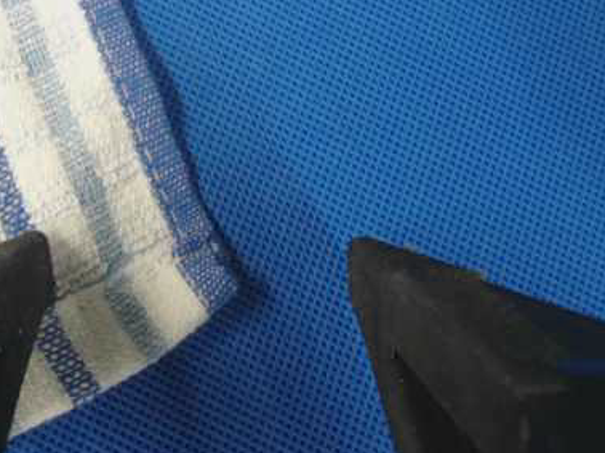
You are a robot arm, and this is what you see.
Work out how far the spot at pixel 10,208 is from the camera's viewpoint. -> Approximately 6.5 inches
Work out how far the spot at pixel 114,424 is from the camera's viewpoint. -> Approximately 6.5 inches
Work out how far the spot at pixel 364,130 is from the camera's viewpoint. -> Approximately 7.3 inches
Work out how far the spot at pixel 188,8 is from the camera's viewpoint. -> Approximately 7.3 inches
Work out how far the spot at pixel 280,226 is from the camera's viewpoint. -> Approximately 7.0 inches
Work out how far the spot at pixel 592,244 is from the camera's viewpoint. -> Approximately 7.4 inches
